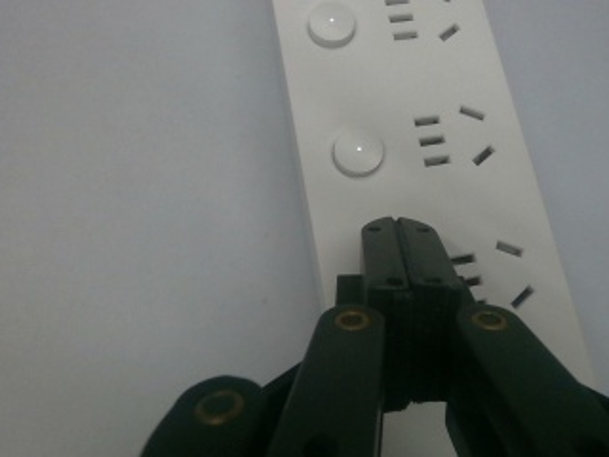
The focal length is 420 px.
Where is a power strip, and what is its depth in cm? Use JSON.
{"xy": [413, 149], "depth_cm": 11.7}
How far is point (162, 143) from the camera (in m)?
0.14
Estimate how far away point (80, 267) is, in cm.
13.3
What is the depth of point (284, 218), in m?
0.14
